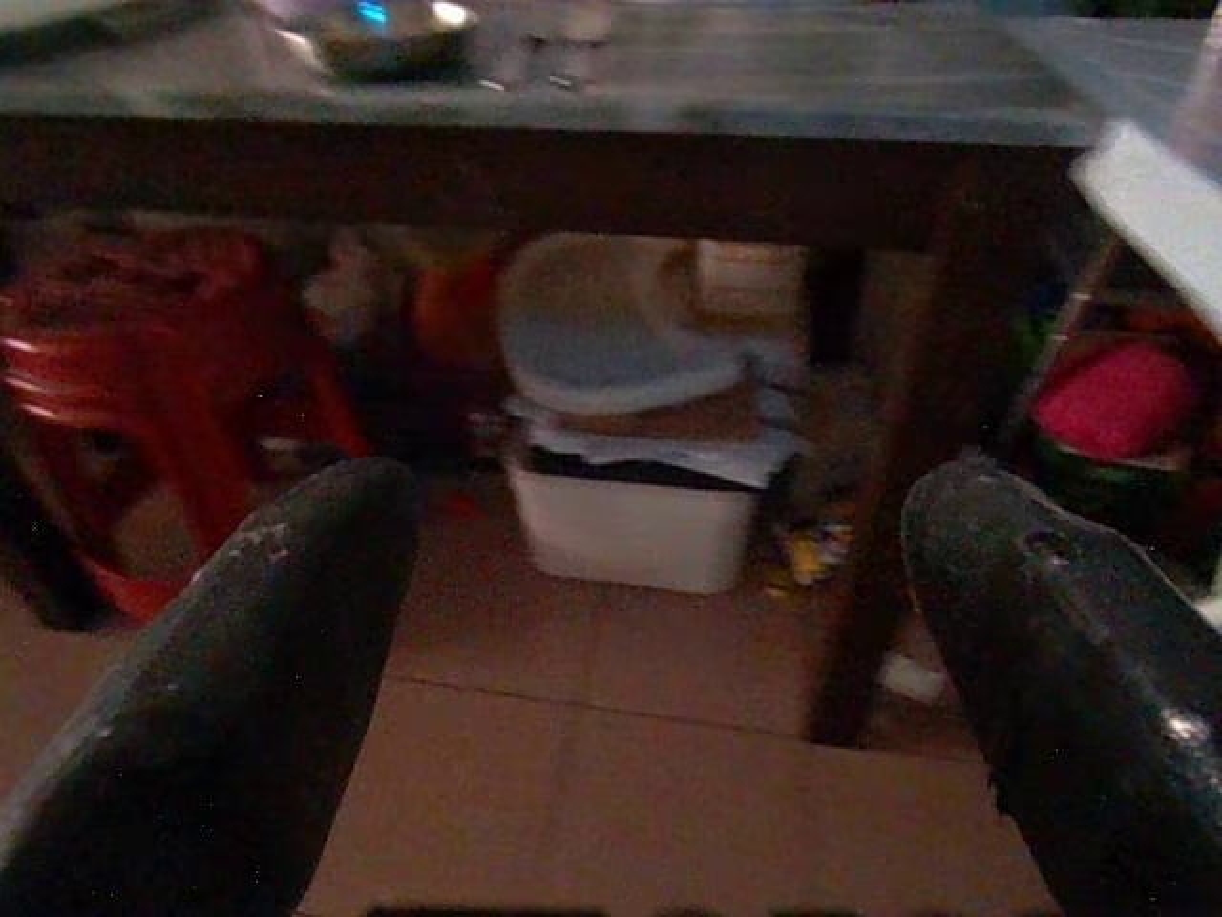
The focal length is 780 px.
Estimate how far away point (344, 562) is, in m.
0.08
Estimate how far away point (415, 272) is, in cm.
112.0
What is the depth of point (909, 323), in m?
0.54
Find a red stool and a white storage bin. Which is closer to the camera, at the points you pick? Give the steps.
Red stool: pixel (155, 383), depth ≈ 82.6 cm
White storage bin: pixel (640, 505), depth ≈ 95.3 cm
Depths: 82.6 < 95.3
Closer: red stool
